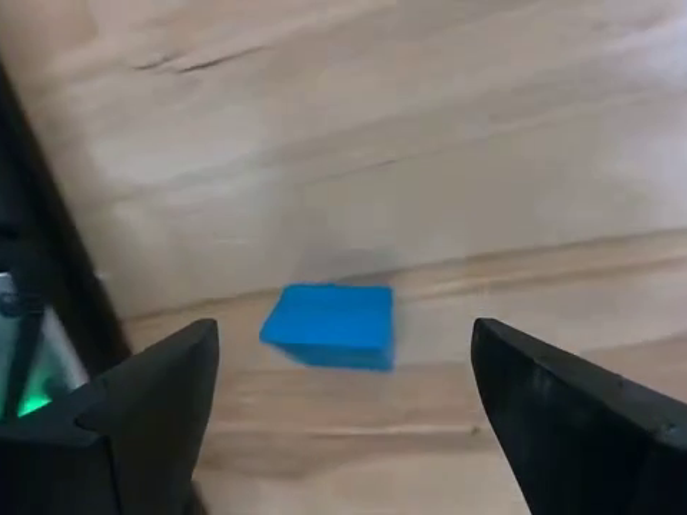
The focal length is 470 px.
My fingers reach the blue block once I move 0.4 centimeters to the left, 0.2 centimeters up and 0.4 centimeters forward.
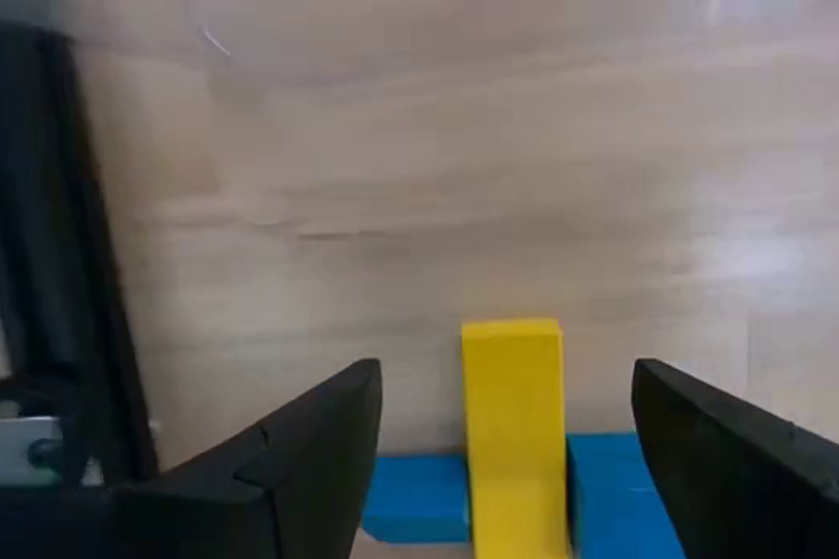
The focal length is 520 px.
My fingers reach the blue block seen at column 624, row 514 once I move 2.5 centimeters to the right, 3.1 centimeters down and 0.4 centimeters back.
